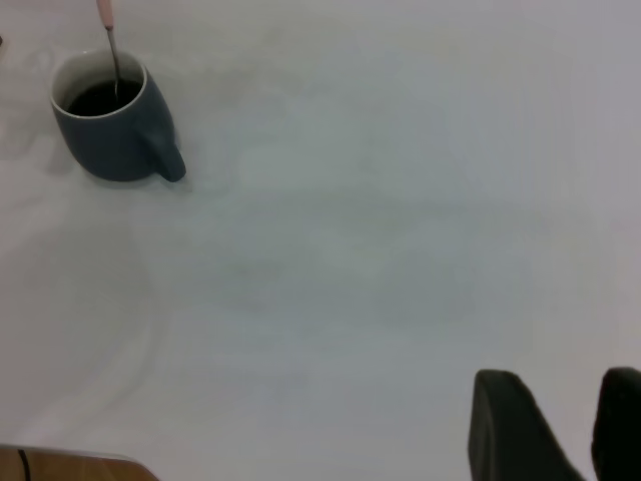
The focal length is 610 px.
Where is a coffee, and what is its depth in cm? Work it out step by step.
Location: (98, 100)
Endpoints: (68, 110), (142, 86)
Apparent size = √((142 − 68)² + (110 − 86)²) = 78 px
Actual size ≈ 6.7 cm
Distance from the camera = focal length × actual size / apparent size = 610 × 6.7 / 78 = 52.4 cm
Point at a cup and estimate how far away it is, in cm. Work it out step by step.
Location: (125, 144)
Endpoints: (65, 138), (165, 105)
Apparent size = √((165 − 65)² + (138 − 105)²) = 105 px
Actual size ≈ 9.1 cm
Distance from the camera = focal length × actual size / apparent size = 610 × 9.1 / 105 = 52.9 cm
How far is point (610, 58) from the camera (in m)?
0.655
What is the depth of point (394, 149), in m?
0.596
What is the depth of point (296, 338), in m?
0.501
